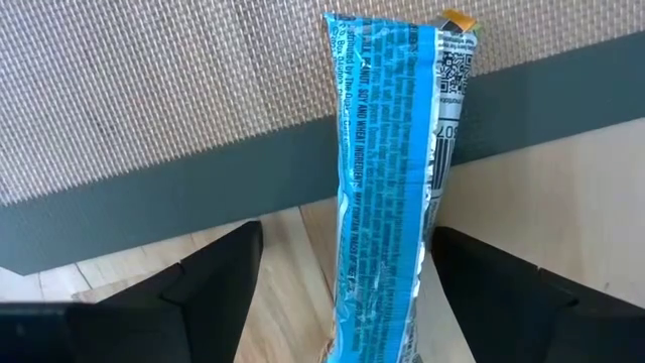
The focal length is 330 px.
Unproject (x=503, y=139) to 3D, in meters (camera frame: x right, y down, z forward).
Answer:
(0.054, -0.014, 0.099)

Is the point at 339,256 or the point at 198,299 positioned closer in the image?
the point at 198,299

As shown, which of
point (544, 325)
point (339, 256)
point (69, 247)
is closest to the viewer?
point (544, 325)

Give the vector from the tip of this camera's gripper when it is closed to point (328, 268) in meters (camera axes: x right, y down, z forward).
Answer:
(-0.009, 0.009, 0.001)

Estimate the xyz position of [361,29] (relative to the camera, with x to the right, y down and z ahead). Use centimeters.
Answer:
(0.8, -3.4, 7.2)

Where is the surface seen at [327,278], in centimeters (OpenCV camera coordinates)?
(0.1, 3.2, 11.1)

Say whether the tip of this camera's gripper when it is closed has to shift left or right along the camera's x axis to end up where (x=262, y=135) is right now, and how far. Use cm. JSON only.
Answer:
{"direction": "left", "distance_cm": 2.9}

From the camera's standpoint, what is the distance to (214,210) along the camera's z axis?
104 millimetres

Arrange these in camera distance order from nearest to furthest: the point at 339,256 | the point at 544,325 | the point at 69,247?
the point at 544,325, the point at 339,256, the point at 69,247

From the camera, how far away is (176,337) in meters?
0.054

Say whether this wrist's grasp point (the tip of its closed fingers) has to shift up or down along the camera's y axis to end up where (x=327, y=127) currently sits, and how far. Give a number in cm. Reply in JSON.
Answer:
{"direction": "up", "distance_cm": 3.6}

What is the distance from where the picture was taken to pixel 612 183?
10.3 cm

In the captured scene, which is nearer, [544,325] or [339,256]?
[544,325]

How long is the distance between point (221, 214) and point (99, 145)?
1.62 inches

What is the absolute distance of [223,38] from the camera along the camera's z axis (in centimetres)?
8.9

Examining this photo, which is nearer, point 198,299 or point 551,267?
point 198,299

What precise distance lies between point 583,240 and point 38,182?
0.582 feet

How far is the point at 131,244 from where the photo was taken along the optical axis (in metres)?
0.107

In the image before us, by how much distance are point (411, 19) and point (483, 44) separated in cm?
2.2

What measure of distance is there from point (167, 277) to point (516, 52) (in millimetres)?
106

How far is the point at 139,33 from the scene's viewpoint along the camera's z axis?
0.089 meters

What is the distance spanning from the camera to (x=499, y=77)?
0.307 ft

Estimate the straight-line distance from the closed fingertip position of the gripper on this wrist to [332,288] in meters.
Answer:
0.019

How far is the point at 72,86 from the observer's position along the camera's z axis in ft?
0.303

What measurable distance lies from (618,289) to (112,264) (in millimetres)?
176

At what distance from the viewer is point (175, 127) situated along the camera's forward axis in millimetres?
96

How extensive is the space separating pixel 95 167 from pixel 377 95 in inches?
3.44
